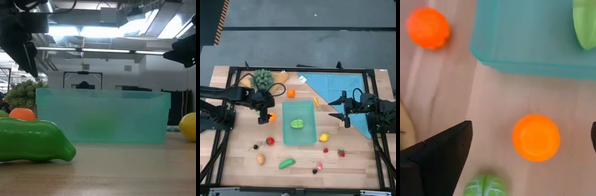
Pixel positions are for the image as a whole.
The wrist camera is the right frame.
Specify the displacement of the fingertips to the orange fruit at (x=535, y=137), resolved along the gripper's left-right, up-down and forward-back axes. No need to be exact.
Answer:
Right 0 inches; down 2 inches; forward 2 inches
